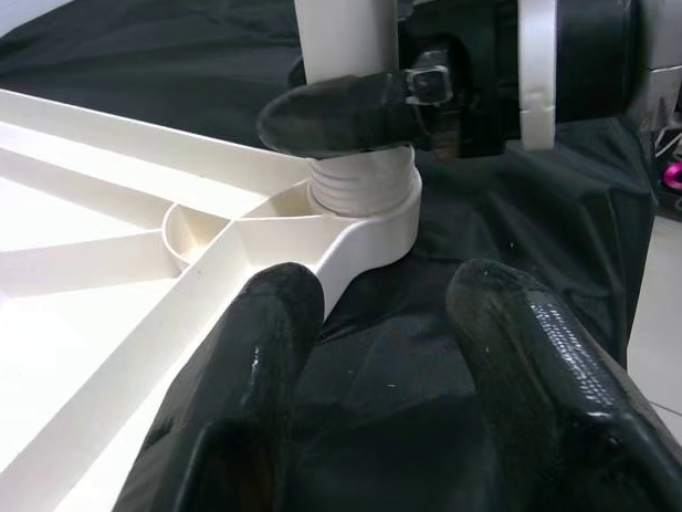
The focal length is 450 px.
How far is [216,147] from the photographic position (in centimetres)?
25.2

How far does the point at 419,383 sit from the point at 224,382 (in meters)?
0.14

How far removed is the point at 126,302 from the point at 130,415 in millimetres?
70

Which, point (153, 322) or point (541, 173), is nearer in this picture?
point (153, 322)

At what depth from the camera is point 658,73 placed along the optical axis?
5.20 inches

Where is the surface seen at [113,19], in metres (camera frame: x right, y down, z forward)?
(-0.243, -0.253, 0.483)

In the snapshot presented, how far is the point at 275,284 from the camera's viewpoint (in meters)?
0.09

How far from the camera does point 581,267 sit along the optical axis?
8.71 inches

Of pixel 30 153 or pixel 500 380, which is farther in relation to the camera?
pixel 30 153

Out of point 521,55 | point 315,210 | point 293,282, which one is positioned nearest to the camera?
point 293,282

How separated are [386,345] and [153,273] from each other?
118 mm

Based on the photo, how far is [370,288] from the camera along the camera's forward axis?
223mm

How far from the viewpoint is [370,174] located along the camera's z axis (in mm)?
187

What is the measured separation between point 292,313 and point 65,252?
0.583 feet

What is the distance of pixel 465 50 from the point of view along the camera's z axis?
14.1 cm

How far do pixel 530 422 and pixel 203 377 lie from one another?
0.154 feet

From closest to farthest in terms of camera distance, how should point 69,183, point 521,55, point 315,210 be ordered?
point 521,55 → point 315,210 → point 69,183

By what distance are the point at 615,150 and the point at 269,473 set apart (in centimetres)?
27.9

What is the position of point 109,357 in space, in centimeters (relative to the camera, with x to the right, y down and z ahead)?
(-8.0, 3.5, 15.6)

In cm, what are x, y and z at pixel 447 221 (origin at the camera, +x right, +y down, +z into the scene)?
(5.9, -1.9, 24.8)

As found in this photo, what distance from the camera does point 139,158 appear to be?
289 mm

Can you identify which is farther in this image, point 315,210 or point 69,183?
point 69,183

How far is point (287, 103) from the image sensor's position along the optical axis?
17.0cm
